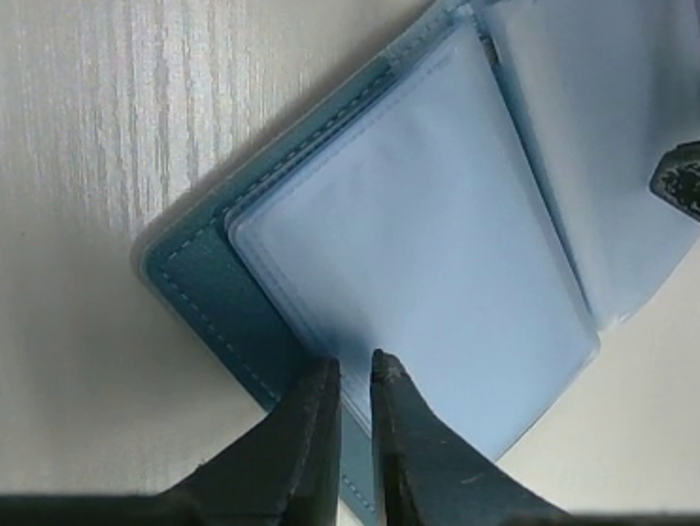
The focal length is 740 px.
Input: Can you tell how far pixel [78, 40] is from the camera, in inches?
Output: 4.3 in
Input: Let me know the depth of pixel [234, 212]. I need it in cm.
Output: 12.8 cm
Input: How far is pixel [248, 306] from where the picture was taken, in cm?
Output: 13.5 cm
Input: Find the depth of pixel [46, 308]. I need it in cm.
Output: 11.7 cm
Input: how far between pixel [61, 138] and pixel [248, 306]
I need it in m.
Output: 0.044 m
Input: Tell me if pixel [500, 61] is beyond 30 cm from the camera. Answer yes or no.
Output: no
